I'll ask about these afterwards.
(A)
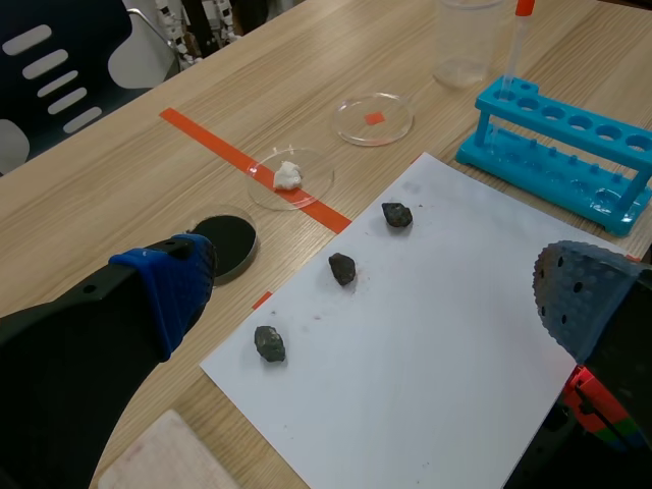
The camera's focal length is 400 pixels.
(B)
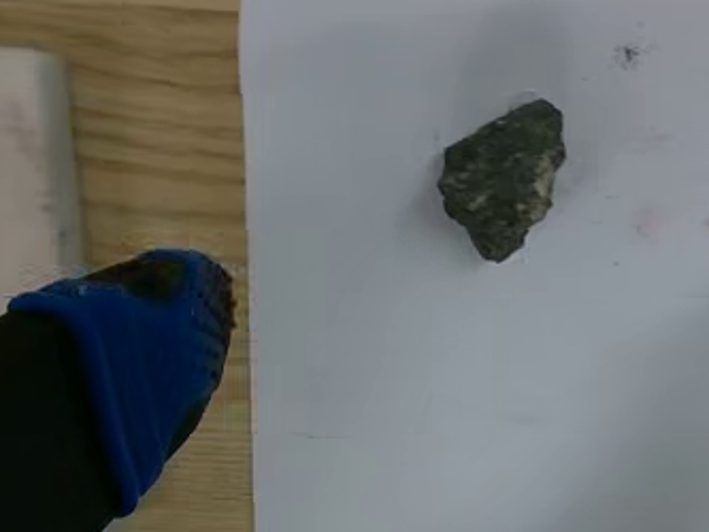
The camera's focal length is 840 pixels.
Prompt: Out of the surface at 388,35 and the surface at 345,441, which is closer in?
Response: the surface at 388,35

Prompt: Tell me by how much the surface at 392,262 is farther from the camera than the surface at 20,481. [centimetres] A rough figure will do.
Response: 8 cm

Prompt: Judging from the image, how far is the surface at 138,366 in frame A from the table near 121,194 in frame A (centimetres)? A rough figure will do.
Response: 41 cm

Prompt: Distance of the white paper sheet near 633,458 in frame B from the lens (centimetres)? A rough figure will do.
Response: 17 cm

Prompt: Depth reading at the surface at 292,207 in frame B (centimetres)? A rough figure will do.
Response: 16 cm

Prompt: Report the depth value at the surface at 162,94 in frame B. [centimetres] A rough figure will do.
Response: 16 cm

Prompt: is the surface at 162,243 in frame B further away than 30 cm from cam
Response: no

